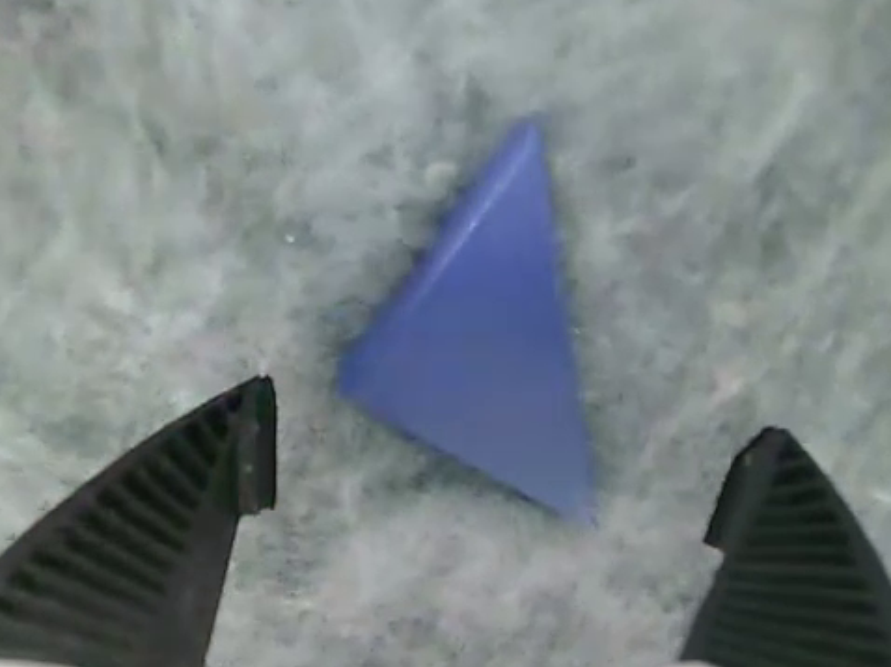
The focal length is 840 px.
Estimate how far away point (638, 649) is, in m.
0.15
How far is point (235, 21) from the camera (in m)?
0.11
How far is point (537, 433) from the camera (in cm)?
12.7
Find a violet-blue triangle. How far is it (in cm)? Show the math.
Location: (479, 336)
Opposite edges: (348, 350), (569, 317)
Span in the image = sqrt((569 - 348)^2 + (350 - 317)^2) = 223 px
Real span: about 3.2 cm
Depth = focal length * real span / span in the image = 840 * 3.2 / 223 = 12.1 cm
